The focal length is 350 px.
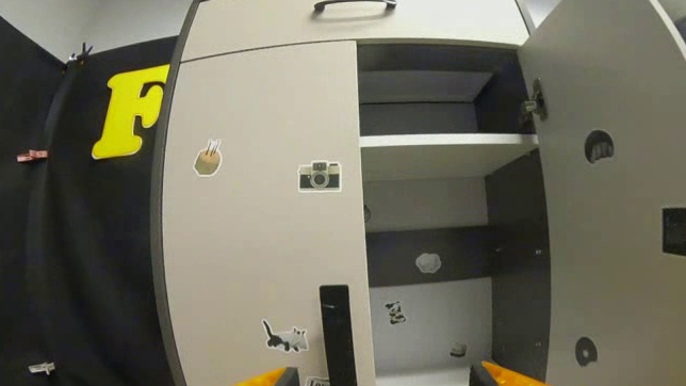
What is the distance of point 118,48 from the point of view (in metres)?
0.883

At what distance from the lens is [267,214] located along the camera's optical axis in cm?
37.5

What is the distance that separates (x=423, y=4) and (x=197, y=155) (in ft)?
1.273

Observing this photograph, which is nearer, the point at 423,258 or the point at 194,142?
the point at 194,142

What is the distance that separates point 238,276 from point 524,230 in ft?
1.344

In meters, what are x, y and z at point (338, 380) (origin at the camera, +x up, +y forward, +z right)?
(-0.221, 0.308, -0.009)

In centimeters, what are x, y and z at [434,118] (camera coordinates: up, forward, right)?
(17.6, 67.1, 18.5)

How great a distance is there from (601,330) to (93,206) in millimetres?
1124

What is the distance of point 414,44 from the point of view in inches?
16.76

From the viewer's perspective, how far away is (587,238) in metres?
0.295

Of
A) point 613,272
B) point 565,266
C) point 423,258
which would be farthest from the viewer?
point 423,258

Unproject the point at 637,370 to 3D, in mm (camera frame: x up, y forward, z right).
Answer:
(-179, 177, 262)

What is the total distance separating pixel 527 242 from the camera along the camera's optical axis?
45.0 cm

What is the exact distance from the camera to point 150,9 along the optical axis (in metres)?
1.033

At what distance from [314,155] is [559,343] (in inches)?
16.17

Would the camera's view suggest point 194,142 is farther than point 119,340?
No

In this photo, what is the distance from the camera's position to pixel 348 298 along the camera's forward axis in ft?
1.055

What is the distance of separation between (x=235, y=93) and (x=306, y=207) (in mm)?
189

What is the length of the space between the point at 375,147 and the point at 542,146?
8.68 inches

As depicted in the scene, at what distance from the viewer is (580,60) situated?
0.276m

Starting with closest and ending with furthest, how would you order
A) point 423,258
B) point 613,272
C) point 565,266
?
1. point 613,272
2. point 565,266
3. point 423,258

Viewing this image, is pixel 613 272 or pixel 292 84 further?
pixel 292 84

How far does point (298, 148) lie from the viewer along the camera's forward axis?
1.262 ft
